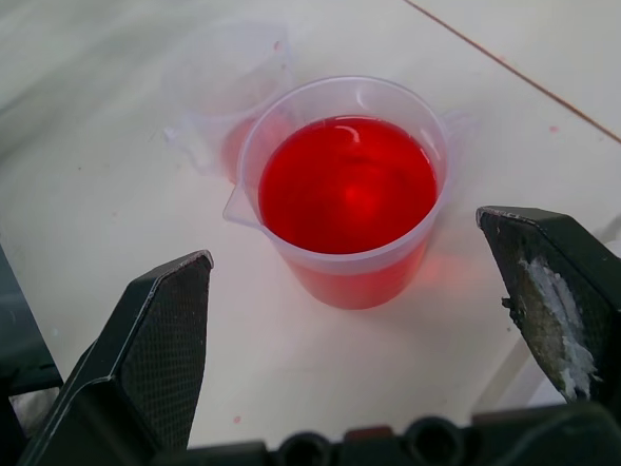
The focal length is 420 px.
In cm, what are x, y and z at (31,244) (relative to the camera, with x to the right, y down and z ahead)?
(-18.8, 0.7, 27.5)

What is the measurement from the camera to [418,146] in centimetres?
19.2

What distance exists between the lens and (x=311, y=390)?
0.701 feet

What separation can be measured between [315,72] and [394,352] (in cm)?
20.9

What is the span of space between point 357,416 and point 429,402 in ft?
0.119

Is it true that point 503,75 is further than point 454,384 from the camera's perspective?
Yes

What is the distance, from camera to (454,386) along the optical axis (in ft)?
0.683

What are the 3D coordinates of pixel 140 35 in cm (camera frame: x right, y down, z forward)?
(-14.3, -16.7, 34.3)

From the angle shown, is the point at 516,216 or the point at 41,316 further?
the point at 41,316

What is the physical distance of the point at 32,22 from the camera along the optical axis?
1.181ft

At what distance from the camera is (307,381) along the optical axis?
0.707 ft

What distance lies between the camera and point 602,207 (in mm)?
246

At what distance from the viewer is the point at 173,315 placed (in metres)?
0.079

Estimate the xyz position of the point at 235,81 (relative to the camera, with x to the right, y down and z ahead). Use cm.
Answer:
(-5.6, -11.4, 31.0)

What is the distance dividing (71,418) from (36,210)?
28.1 centimetres

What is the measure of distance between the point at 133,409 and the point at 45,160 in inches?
11.91

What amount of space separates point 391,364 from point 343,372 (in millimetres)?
25

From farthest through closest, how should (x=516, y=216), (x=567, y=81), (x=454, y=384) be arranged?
(x=567, y=81)
(x=454, y=384)
(x=516, y=216)

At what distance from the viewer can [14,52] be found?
13.68 inches

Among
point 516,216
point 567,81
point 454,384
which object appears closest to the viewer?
point 516,216

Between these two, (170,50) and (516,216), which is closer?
(516,216)

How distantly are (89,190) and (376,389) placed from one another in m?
0.230

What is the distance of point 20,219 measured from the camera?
0.283m
